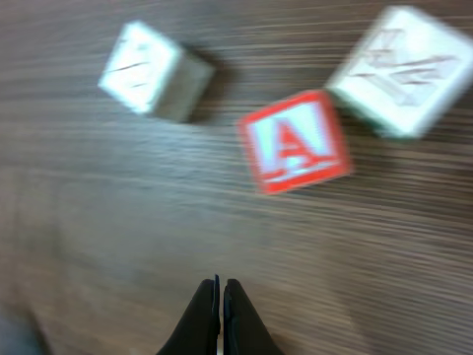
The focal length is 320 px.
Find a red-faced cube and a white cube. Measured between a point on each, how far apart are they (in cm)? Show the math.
Red-faced cube: at (290, 132), depth ≈ 10.9 cm
White cube: at (155, 78), depth ≈ 12.9 cm
Offset across the image ≈ 5.6 cm
Depth offset = 12.9 - 10.9 = 2.0 cm
Total distance = √(offset across the image² + depth offset²) = √(5.6² + 2.0²) = 5.9 cm
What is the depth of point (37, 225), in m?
0.20
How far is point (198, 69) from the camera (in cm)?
13.9
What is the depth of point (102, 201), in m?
0.18
